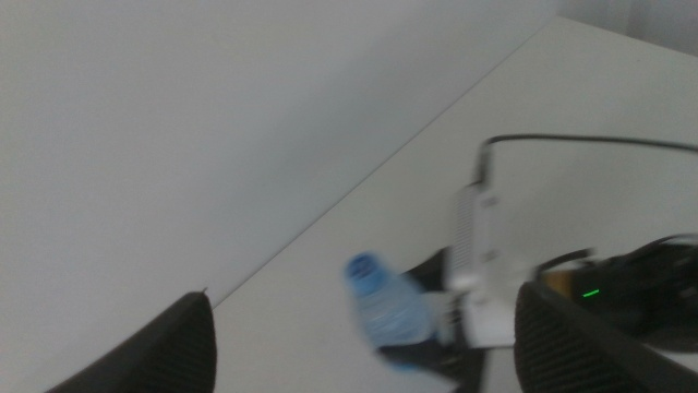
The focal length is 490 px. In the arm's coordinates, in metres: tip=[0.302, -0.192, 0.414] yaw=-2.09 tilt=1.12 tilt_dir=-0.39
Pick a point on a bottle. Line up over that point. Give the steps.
Bottle: at (388, 311)
Spot straight below the gripper: below the image
Offset right in the image ≈ -0.037 m
Offset up in the image ≈ 0.117 m
Image right, in the arm's axes = (cos(yaw), sin(yaw)) = (cos(-2.09), sin(-2.09)) = (-0.496, -0.868)
Image up, in the arm's axes = (-sin(yaw), cos(yaw)) = (0.868, -0.496)
Move = offset right × image right + offset up × image up = -0.037 × (-0.496, -0.868) + 0.117 × (0.868, -0.496) = (0.120, -0.026) m
Target = tip + move = (0.302, -0.192) + (0.120, -0.026) = (0.422, -0.218) m
Distance to move = √(0.120² + (-0.026)²) = 0.123 m
Already lined up (within 0.02 m)? 0.123 ≥ 0.02, so no
